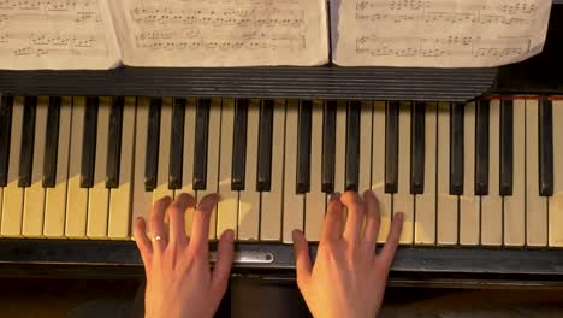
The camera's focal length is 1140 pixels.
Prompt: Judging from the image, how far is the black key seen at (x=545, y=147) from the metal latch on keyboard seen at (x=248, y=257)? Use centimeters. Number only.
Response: 32.9

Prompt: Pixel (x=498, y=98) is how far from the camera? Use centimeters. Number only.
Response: 118.5

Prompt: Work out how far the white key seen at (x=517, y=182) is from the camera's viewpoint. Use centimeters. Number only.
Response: 118.3

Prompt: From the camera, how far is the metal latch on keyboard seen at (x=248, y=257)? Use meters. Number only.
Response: 1.191

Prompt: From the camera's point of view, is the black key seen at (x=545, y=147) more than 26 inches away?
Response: yes

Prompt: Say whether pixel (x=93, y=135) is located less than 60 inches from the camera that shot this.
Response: yes

